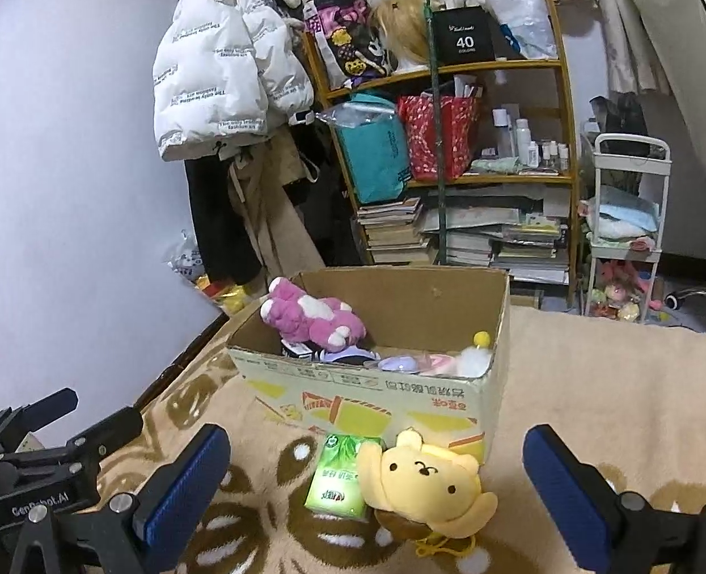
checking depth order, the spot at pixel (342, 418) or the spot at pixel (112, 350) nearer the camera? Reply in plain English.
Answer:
The spot at pixel (342, 418) is the nearer one.
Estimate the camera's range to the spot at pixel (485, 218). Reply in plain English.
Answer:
98.5 cm, roughly.
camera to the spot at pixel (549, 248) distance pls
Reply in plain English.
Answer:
Maybe 93.3 cm.
